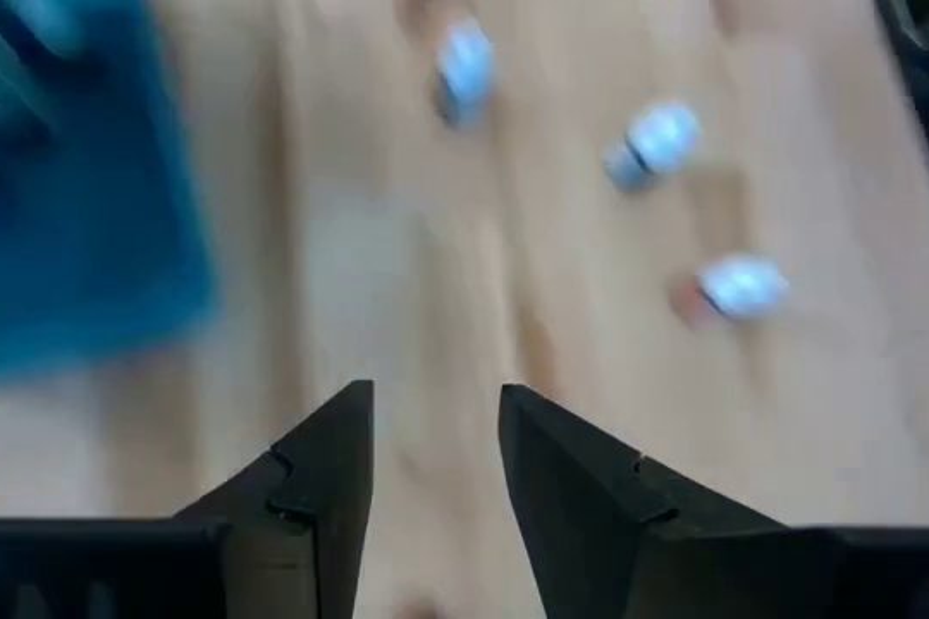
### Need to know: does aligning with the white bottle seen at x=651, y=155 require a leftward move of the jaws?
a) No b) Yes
a

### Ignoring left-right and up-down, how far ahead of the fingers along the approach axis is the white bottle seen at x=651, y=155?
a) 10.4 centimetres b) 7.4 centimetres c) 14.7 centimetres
c

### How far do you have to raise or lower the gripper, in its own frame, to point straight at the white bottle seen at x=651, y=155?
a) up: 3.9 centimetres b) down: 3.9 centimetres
a

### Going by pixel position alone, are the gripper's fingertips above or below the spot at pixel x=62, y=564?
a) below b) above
b

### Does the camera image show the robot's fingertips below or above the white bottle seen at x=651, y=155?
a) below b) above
a

